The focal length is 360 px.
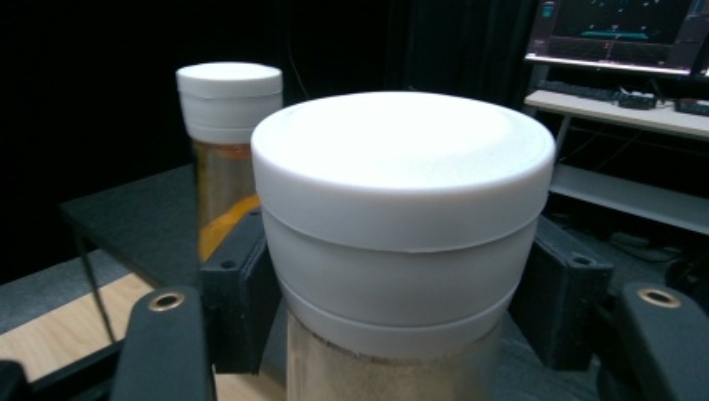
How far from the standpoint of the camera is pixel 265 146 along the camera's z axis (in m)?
0.06

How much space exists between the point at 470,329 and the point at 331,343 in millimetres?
26

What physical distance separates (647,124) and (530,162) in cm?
190.4

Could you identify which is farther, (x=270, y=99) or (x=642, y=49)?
(x=642, y=49)

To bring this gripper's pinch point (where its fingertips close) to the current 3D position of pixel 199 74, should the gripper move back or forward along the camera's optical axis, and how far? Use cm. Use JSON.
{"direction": "forward", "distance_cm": 8.5}

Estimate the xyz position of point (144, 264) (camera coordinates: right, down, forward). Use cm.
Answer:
(-14.2, 4.3, 24.6)

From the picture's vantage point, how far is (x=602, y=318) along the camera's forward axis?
67mm

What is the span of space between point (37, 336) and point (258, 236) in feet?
1.48

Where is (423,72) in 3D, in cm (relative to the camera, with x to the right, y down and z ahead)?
(35.8, -65.1, 182.6)

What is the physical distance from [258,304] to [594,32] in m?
2.46

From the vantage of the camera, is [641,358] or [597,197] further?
[597,197]

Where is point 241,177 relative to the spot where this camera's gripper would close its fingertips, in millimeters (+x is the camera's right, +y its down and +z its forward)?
(-72, -22, 93)

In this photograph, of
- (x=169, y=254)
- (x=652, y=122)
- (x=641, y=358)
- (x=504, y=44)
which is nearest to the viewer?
(x=641, y=358)

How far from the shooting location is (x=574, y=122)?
2.13 m

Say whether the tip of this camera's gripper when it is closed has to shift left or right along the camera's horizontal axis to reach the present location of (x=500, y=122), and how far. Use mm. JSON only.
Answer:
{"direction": "right", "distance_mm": 20}

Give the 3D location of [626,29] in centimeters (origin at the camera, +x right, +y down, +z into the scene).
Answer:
(141.2, -89.2, 186.0)

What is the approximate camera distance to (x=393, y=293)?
0.190 ft

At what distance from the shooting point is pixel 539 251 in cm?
7.6

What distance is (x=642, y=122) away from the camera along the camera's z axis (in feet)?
4.95

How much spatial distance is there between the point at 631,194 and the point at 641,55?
0.75 m

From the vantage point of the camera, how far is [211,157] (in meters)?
0.20

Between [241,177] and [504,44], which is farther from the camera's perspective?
[504,44]

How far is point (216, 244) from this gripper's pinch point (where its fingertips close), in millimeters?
143

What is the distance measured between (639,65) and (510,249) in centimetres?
244.6

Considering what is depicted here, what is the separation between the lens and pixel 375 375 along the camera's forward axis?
0.07 metres

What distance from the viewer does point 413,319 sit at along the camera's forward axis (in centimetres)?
6.1

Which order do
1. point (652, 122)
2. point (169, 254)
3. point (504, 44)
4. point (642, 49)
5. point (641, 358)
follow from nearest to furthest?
point (641, 358)
point (169, 254)
point (652, 122)
point (642, 49)
point (504, 44)
